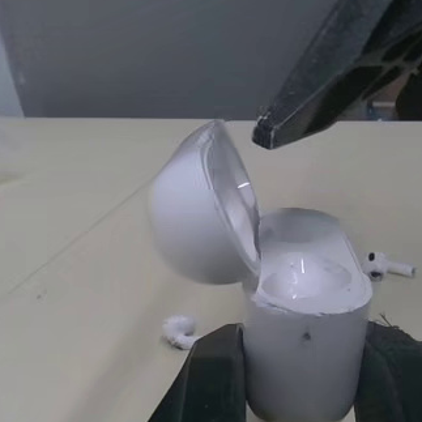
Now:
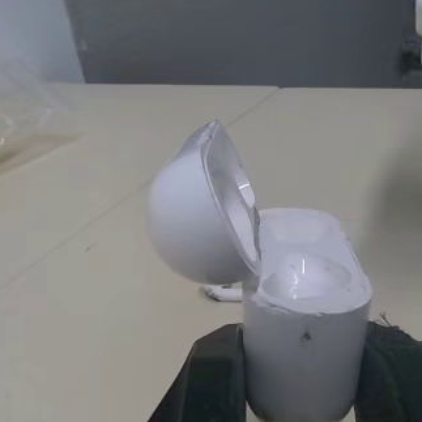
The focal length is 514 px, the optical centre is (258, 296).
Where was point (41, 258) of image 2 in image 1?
out of view
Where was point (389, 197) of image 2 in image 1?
hidden
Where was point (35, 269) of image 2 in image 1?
out of view
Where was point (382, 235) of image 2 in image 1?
hidden
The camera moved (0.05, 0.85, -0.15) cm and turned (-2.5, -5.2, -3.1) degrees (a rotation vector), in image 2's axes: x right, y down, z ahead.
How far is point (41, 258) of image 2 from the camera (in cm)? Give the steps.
Match in image 1: out of view, so can't triangulate
Estimated depth ≈ 32.9 cm
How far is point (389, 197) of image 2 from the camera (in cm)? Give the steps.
Match in image 1: hidden, so can't triangulate
Estimated depth ≈ 35.3 cm
